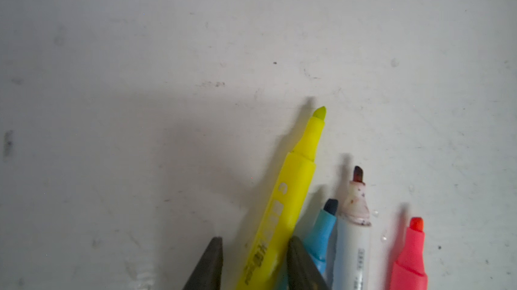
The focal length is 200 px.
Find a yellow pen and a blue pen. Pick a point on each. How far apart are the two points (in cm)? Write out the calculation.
Yellow pen: at (256, 285), depth ~ 8.8 cm
Blue pen: at (316, 239), depth ~ 9.7 cm
Offset across the image ~ 3.2 cm
Depth offset = 9.7 - 8.8 = 0.9 cm
Distance = sqrt(offset across the image**2 + depth offset**2) = sqrt(3.2**2 + 0.9**2) = 3.3 cm
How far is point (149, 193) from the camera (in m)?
0.093
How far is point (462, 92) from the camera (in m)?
0.127
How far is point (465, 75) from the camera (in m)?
0.128
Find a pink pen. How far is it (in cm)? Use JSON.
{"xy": [409, 279], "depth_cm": 10.6}
